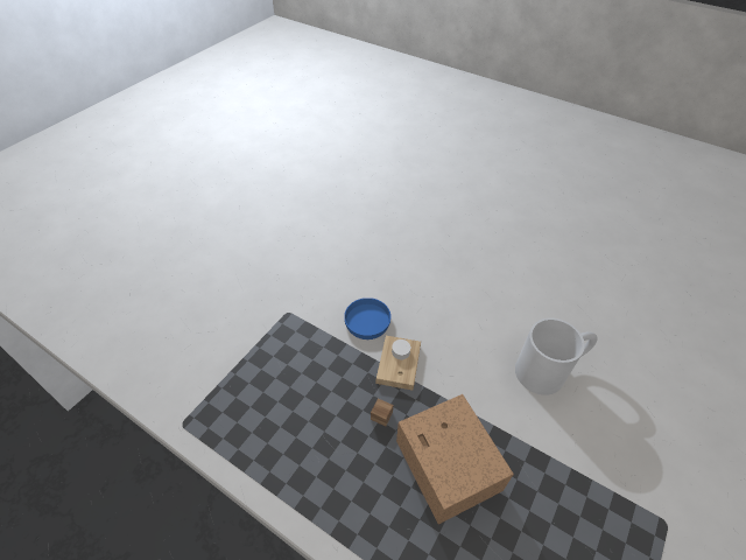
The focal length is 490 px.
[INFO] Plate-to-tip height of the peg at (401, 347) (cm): 1.2 cm
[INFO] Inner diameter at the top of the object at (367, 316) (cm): 6.5 cm
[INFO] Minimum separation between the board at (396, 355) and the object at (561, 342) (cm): 13.2 cm
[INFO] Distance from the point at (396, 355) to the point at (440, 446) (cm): 14.8 cm
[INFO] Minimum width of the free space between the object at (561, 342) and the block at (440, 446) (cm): 10.2 cm
